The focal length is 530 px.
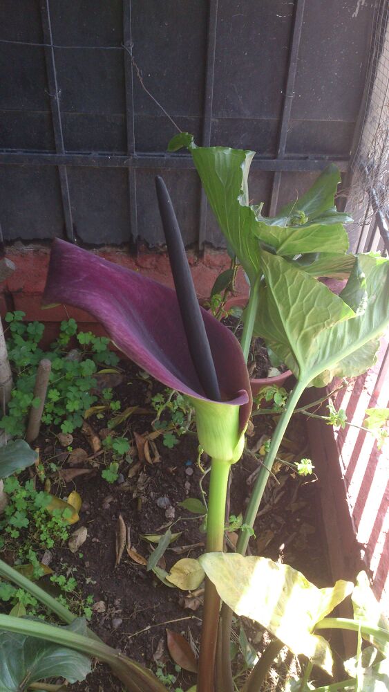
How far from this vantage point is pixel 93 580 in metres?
1.18

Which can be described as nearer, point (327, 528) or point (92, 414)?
point (327, 528)

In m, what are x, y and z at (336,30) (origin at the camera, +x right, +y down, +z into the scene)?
(0.35, -0.77, 1.31)

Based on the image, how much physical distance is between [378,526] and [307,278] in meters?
0.63

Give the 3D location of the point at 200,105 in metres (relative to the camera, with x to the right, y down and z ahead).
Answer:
(0.01, -0.63, 1.39)

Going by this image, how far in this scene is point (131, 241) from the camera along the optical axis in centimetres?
159

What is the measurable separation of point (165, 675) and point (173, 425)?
0.55m

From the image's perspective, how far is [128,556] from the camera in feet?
4.01

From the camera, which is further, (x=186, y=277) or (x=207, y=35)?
(x=207, y=35)

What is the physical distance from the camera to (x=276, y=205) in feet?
5.04

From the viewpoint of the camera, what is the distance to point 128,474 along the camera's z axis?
54.9 inches

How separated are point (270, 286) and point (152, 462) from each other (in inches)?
32.7

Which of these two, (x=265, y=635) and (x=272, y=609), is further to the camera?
(x=265, y=635)

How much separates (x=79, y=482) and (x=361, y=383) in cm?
76

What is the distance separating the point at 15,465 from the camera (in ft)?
2.70

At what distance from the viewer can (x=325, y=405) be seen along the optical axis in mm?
1461

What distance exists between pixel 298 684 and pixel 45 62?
1.41 m

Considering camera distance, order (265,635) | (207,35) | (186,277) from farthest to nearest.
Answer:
(207,35) → (265,635) → (186,277)

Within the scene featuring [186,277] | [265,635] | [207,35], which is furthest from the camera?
[207,35]

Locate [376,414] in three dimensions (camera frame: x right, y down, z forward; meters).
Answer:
(0.34, 0.13, 0.98)

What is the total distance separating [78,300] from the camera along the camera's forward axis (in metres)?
0.57

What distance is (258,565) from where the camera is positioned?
0.67 metres

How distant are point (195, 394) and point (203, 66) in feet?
3.49
